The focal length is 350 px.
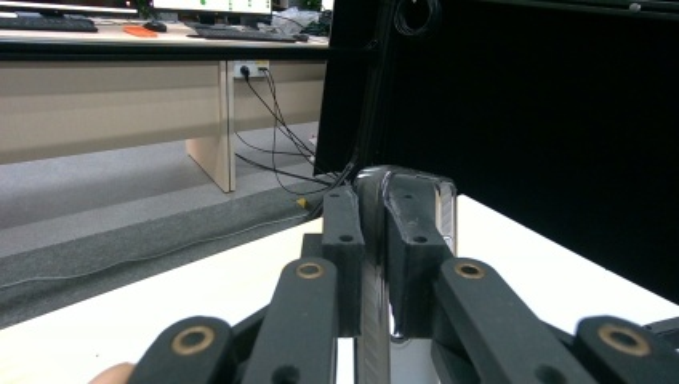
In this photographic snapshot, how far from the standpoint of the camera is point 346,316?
8.2cm

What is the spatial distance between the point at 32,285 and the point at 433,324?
1.580m

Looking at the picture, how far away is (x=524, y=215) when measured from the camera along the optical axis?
1.119 meters

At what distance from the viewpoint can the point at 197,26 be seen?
161.9 centimetres

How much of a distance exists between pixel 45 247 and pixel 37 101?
56.3cm

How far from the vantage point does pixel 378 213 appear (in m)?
0.107

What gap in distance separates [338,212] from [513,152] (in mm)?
1157

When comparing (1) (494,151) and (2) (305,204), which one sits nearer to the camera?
(1) (494,151)

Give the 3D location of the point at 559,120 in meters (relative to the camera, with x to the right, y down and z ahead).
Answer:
(0.627, -0.204, 0.982)

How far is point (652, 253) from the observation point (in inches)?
34.83

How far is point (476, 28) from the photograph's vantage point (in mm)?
1103

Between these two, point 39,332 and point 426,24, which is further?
point 426,24

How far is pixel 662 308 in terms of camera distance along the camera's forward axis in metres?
0.449

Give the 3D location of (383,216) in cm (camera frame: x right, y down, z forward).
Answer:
(1.3, 0.7, 10.5)

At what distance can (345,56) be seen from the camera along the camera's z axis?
1.319 m

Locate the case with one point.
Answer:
(372, 218)

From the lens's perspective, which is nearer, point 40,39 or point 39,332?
point 39,332

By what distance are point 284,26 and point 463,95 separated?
3.564ft
